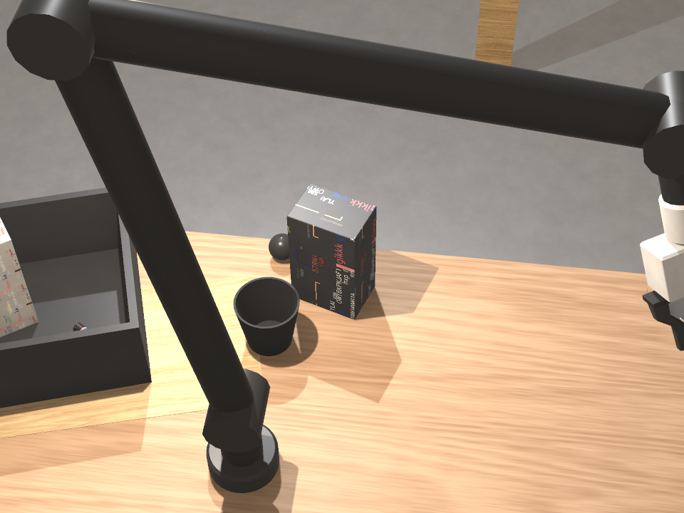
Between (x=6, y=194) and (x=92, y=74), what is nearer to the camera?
(x=92, y=74)

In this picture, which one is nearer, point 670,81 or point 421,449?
point 670,81

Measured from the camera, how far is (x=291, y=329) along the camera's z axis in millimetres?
1537

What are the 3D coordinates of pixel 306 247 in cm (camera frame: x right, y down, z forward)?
(-4.7, -1.2, 153.7)

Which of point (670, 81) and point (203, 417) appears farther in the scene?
point (203, 417)

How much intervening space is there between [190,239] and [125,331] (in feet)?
0.955

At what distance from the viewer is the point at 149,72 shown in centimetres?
328.3

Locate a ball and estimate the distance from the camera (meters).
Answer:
(279,246), 1.651 meters

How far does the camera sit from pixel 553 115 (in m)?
1.011

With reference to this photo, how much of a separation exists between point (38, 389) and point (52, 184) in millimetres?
1572

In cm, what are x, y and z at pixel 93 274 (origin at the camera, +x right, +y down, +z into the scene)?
(-36.0, 2.6, 166.0)

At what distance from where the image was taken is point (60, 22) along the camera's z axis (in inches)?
35.64

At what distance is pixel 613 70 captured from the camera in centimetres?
327.1

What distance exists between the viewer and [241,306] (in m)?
1.551

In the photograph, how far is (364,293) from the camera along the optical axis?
160.5 centimetres

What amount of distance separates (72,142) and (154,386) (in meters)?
1.701

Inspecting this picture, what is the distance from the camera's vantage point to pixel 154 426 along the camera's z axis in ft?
4.894

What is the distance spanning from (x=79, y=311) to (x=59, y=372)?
0.501 ft
